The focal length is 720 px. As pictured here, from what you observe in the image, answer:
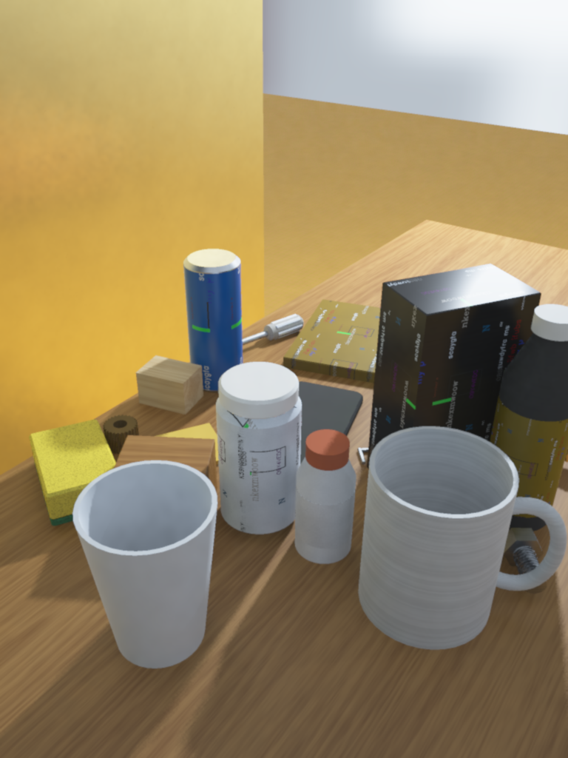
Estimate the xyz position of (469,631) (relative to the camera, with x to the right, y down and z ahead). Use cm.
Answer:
(11.8, 16.1, 45.8)

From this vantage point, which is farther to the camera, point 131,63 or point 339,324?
point 131,63

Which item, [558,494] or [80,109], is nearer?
[558,494]

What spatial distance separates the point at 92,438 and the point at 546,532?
0.370 meters

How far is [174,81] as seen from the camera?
1.094 m

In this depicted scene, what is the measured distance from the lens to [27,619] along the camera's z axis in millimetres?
475

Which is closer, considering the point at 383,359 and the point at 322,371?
the point at 383,359

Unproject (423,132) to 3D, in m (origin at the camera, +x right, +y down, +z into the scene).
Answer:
(0.893, -1.575, 4.605)

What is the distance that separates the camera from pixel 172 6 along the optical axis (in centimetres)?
104.5

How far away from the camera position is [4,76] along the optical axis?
2.838 ft

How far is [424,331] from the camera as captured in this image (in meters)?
0.489

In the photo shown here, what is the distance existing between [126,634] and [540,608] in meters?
0.274

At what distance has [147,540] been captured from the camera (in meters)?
0.468

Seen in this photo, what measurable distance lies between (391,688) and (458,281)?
0.927 ft

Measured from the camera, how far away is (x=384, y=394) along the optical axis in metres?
0.561

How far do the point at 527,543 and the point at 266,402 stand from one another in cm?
21.2

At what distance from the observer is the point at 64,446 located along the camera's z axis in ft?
1.926

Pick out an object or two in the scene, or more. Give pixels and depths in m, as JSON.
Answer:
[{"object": "bottle", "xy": [536, 411], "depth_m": 0.496}, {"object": "mug", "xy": [439, 554], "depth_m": 0.416}]
